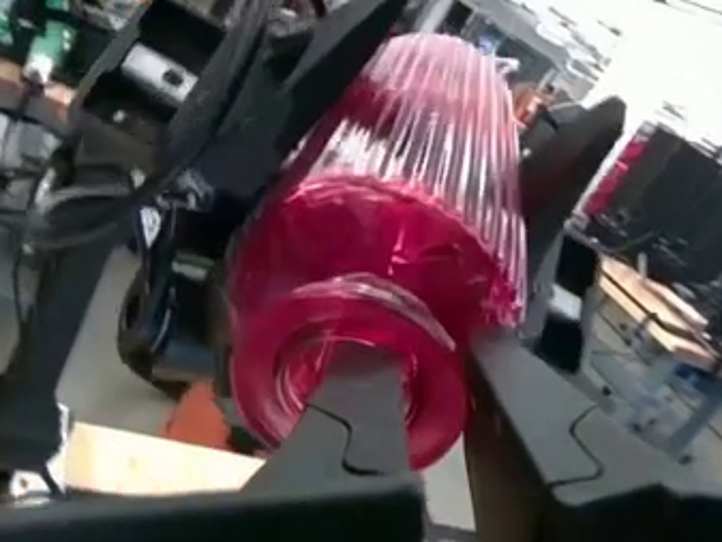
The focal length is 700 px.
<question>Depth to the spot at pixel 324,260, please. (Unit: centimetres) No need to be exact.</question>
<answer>11</answer>
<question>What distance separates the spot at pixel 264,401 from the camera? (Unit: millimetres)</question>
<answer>102</answer>
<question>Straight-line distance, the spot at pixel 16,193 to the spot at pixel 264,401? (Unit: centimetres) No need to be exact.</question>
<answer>257</answer>
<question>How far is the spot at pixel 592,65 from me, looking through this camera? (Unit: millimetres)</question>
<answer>4626</answer>
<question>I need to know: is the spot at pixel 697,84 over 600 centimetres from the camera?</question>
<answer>nope</answer>
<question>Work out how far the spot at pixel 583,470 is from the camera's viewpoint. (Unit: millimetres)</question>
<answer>63</answer>
